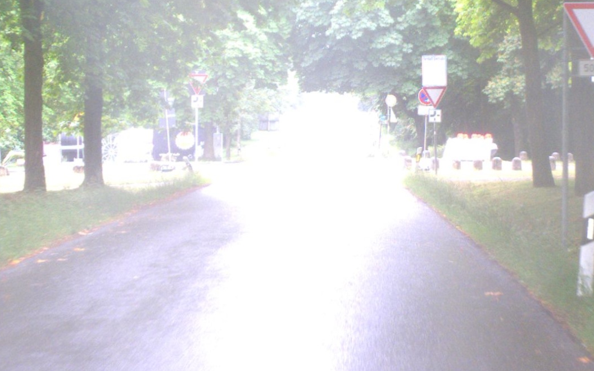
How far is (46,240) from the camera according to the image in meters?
24.3

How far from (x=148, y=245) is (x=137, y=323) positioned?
355 inches

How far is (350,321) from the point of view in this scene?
1504cm

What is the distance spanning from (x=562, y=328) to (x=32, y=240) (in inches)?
397

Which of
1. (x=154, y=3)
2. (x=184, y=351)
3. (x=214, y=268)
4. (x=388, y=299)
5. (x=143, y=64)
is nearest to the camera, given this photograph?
(x=184, y=351)

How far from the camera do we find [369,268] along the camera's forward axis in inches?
782

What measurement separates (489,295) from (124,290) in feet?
11.0

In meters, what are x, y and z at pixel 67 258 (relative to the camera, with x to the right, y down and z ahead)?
(-2.65, 0.84, 22.36)

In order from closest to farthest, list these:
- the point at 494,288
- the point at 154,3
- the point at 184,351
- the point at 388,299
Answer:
the point at 184,351, the point at 388,299, the point at 494,288, the point at 154,3

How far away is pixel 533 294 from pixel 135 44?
3455 cm

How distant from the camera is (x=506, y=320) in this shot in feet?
55.4

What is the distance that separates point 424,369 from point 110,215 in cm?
1878

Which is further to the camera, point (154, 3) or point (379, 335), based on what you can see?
point (154, 3)

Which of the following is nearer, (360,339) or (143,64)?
(360,339)

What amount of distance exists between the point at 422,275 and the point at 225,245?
187 inches

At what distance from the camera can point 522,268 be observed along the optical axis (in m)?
20.7

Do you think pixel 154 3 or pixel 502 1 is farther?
pixel 502 1

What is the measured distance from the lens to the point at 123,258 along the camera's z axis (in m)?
21.7

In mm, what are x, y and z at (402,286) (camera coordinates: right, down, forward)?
(979, 932, 17842)

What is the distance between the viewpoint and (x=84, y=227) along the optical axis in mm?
27738

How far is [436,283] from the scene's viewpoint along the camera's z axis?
1855 centimetres

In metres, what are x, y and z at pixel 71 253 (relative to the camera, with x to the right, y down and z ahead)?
(-2.67, 0.80, 22.93)

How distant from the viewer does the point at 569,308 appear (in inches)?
657
